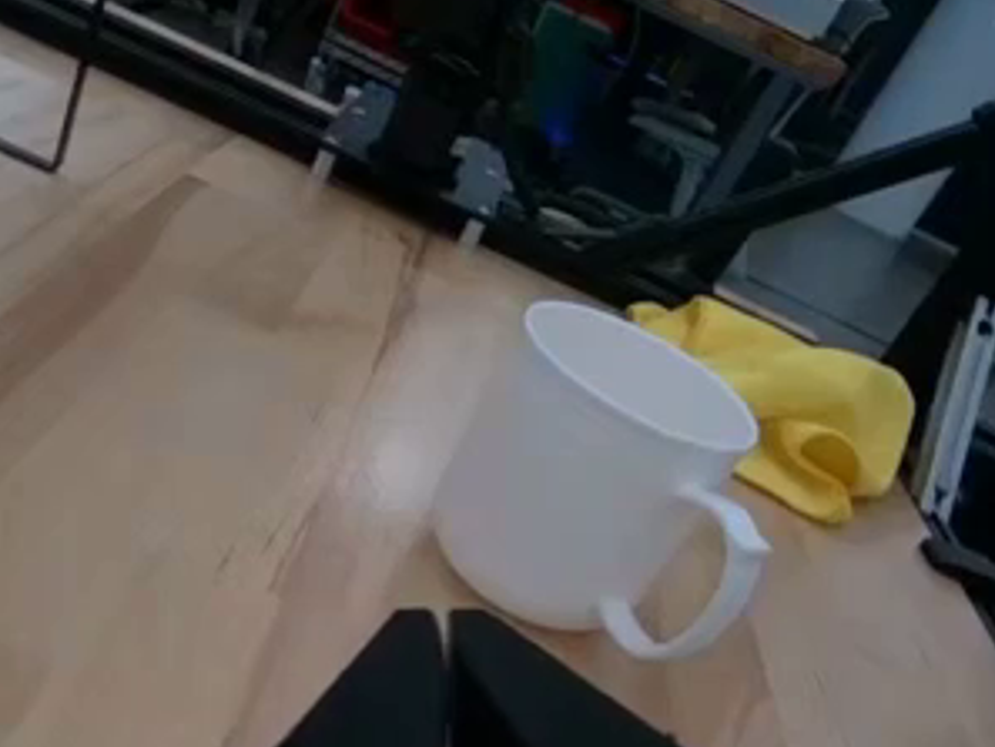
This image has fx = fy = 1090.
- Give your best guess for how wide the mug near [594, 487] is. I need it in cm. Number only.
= 10.6
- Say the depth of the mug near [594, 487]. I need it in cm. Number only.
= 34.1
